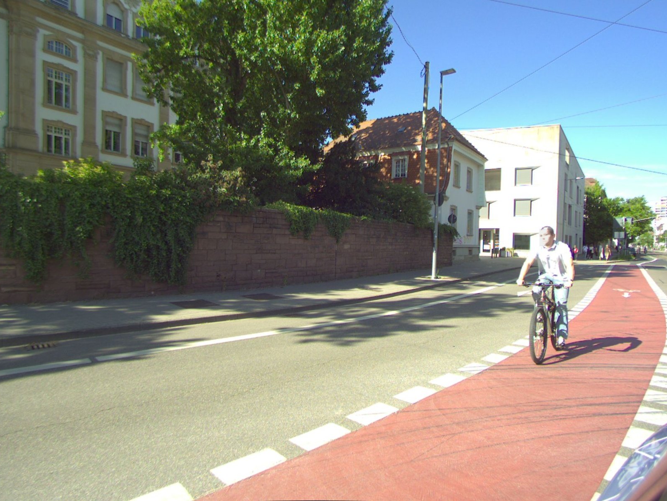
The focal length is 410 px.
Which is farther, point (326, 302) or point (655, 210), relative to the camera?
point (655, 210)

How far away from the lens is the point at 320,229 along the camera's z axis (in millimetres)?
14880

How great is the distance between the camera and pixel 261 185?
16405 mm

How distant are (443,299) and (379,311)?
2.90 meters

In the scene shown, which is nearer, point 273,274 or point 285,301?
point 285,301

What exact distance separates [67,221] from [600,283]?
1884cm

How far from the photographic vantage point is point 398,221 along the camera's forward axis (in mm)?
19886

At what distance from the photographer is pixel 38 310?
793 cm

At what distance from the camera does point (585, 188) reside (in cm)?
6451

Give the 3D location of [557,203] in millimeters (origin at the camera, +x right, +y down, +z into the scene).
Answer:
(23230, -4718, 43919)

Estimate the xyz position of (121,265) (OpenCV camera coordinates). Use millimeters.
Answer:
(-5012, 347, 9601)

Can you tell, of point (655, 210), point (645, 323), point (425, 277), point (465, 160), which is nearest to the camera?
point (645, 323)

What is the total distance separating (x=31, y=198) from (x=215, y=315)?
4.53 m

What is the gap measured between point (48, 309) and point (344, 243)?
10.2 metres

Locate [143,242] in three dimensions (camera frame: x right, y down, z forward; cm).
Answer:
(-456, -18, 974)

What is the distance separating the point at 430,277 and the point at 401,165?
13261mm

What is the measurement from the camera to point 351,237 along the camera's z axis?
16471 mm

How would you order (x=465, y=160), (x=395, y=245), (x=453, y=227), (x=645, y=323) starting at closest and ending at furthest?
(x=645, y=323)
(x=395, y=245)
(x=453, y=227)
(x=465, y=160)

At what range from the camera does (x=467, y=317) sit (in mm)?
9308

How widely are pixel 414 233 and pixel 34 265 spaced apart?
1678cm

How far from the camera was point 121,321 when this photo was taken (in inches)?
293

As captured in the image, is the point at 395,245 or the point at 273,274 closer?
the point at 273,274

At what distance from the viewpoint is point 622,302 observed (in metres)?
11.7
